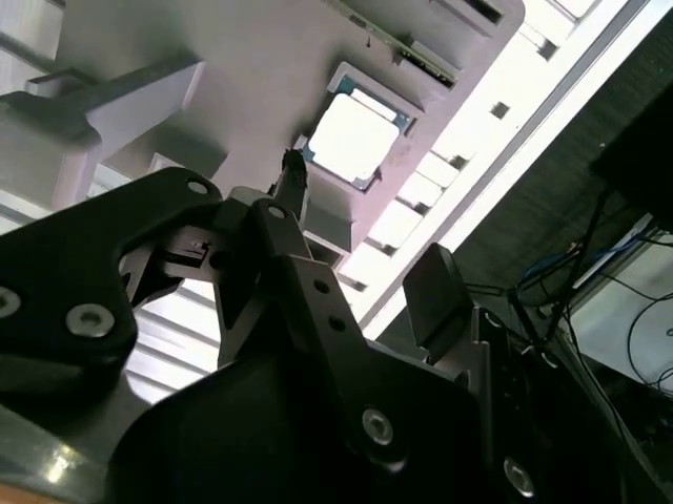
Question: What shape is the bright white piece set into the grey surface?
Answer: It is roughly square with slightly rounded corners.

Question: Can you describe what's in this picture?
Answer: A black mechanical gripper with visible screws reaches over a grey fixture holding a bright square part, with loose cables on the right.

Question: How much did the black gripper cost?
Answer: I can't tell the gripper's price from the photo.

Question: Which has the lower depth value, point (413, 97) or point (80, 308)?
Answer: Point (80, 308)

Question: farther from camera: the cpu at (352, 140) than point (503, 266)?
Answer: No

